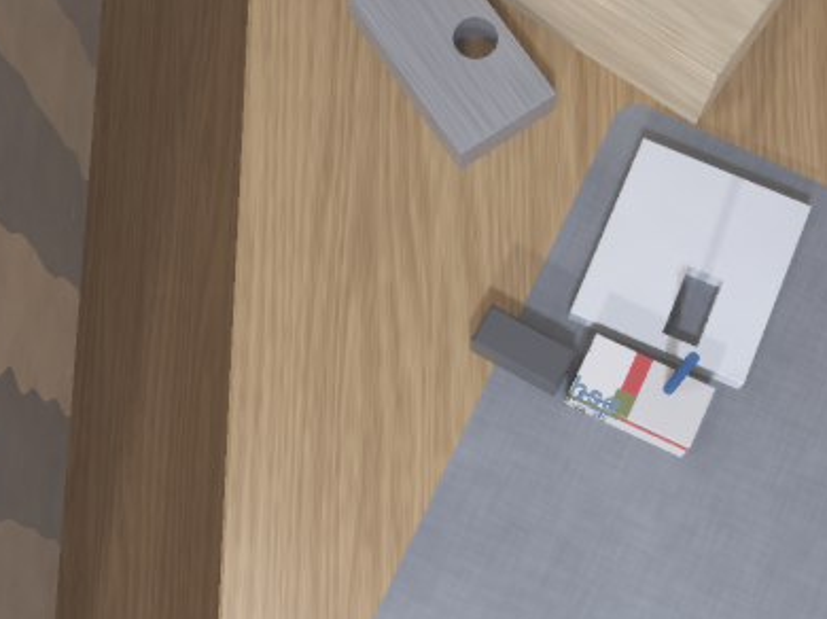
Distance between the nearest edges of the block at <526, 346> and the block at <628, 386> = 0.4 cm
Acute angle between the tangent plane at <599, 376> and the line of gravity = 90 degrees
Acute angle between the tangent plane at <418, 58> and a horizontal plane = 0 degrees
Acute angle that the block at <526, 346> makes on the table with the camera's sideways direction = 30 degrees
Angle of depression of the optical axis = 76 degrees
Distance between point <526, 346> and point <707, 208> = 11.4 cm
